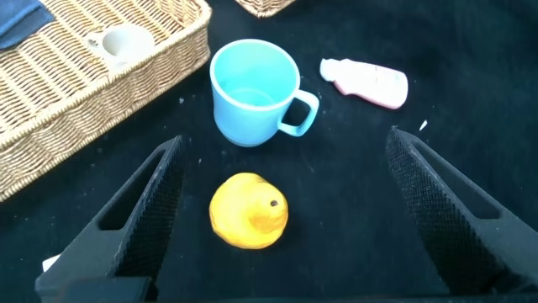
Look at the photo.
Question: Which of the fruit and the mug is the camera farther from?
Answer: the mug

Question: is the fruit thinner than 2 inches across
Answer: no

